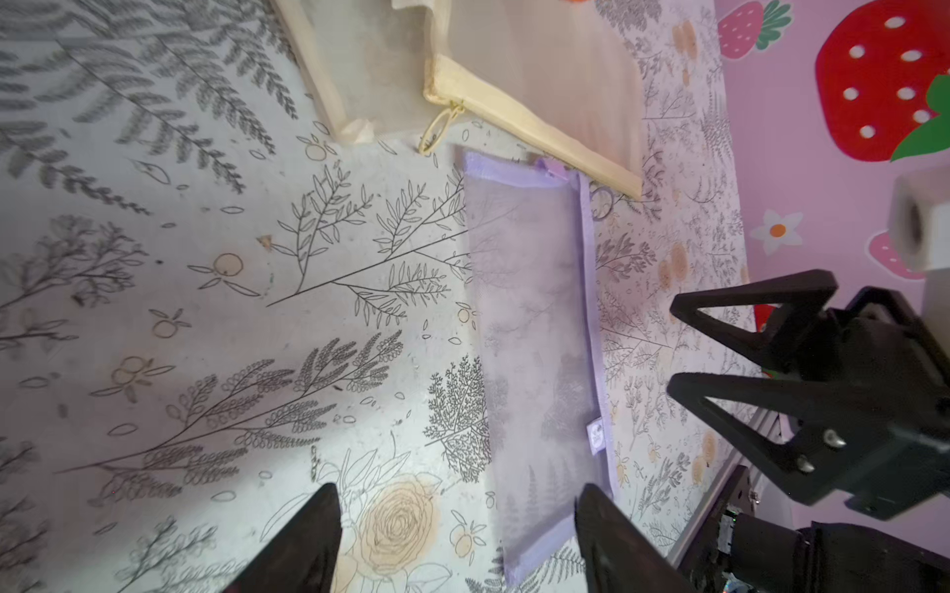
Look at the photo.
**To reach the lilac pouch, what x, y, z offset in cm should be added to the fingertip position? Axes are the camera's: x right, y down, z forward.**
(4.0, -11.2, 11.9)

